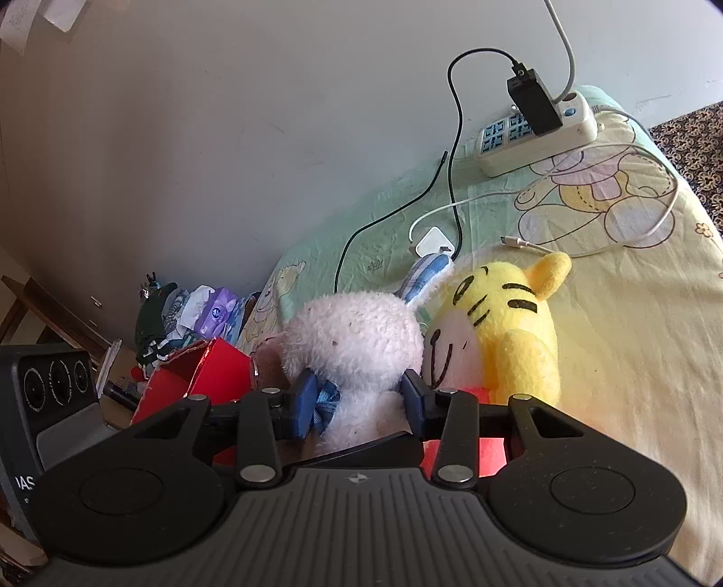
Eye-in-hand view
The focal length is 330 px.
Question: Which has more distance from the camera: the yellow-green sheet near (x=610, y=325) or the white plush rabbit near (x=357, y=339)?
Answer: the yellow-green sheet

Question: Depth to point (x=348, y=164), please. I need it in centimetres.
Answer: approx. 60.0 cm

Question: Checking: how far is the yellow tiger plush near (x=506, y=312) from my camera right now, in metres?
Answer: approx. 0.155 m

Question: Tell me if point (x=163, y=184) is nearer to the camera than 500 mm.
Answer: no

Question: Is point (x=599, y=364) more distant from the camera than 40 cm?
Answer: no

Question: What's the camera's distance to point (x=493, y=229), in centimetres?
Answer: approx. 33.3 cm

